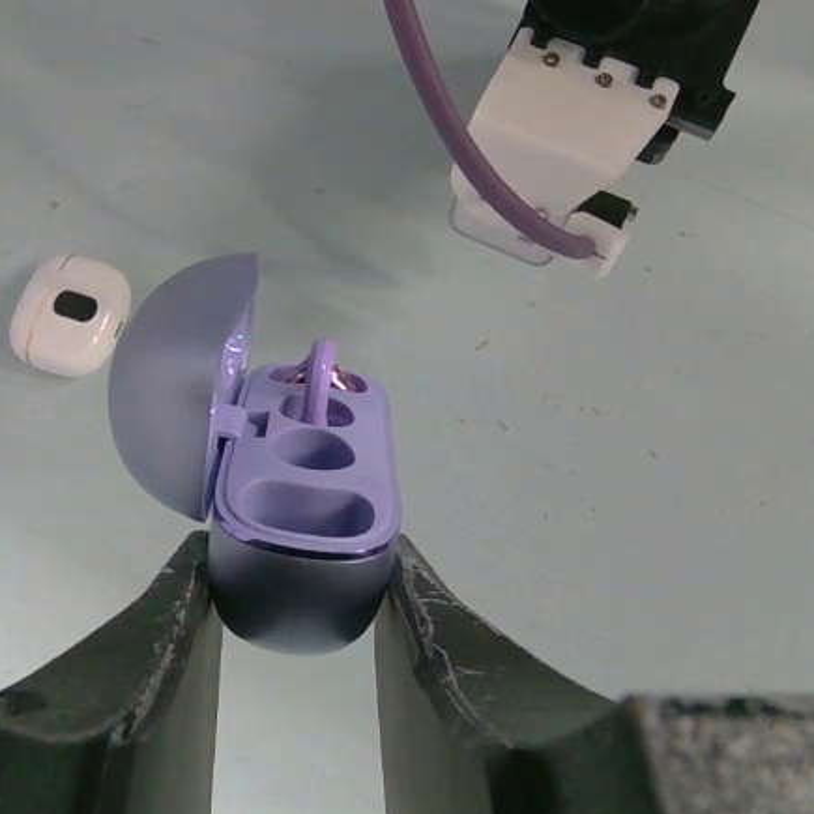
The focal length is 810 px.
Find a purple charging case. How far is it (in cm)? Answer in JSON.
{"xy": [259, 448], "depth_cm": 12.4}
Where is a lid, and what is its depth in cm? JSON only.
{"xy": [180, 356], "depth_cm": 11.4}
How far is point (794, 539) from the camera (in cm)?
32.0
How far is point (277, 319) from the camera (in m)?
0.360
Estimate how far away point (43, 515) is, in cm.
33.8
